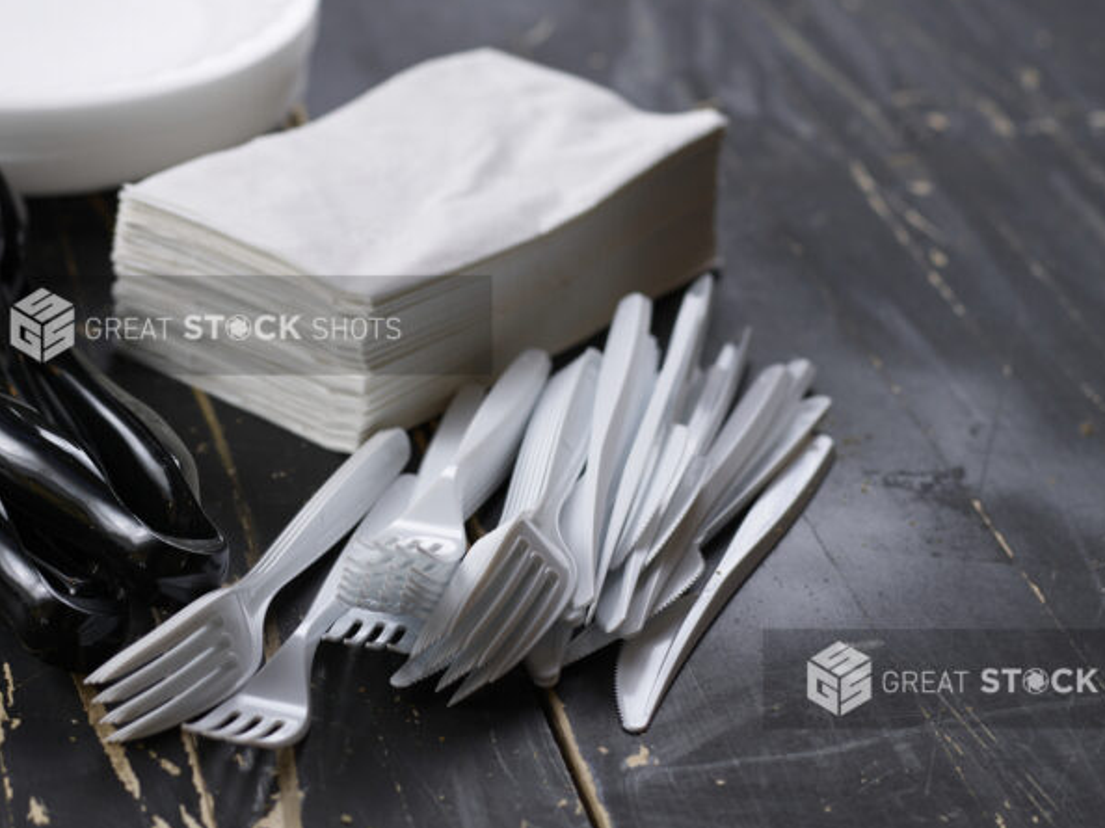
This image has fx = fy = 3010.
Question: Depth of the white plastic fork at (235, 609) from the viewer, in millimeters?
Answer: around 833 mm

